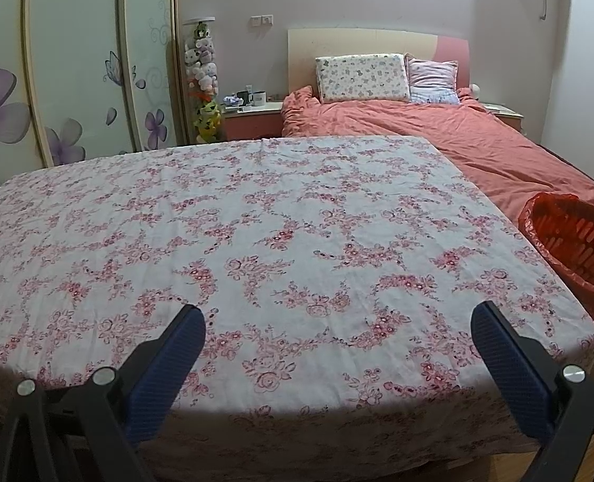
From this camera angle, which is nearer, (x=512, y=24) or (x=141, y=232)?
(x=141, y=232)

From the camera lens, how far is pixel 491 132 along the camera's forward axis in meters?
1.564

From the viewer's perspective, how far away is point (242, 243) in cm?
36.7

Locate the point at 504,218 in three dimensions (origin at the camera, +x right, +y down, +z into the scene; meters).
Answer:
(0.284, -0.028, 0.379)

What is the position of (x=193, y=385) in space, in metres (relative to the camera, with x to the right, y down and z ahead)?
(-0.081, 0.109, 0.221)

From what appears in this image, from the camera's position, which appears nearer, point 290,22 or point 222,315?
point 222,315

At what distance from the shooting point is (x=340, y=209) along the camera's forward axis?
42.0cm

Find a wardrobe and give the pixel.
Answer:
(26, 77)

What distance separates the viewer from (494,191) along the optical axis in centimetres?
97.5

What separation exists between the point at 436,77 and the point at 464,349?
2462 mm

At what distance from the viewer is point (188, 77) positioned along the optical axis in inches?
81.74

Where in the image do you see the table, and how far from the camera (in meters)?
[258,234], 0.380 meters

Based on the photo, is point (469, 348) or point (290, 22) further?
point (290, 22)

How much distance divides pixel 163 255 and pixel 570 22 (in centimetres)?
358.7

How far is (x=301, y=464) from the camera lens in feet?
0.813

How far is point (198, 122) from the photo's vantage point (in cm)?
226.7

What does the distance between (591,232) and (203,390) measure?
65.4 cm

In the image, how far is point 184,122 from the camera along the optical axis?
236.8cm

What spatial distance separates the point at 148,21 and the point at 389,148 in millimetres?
1916
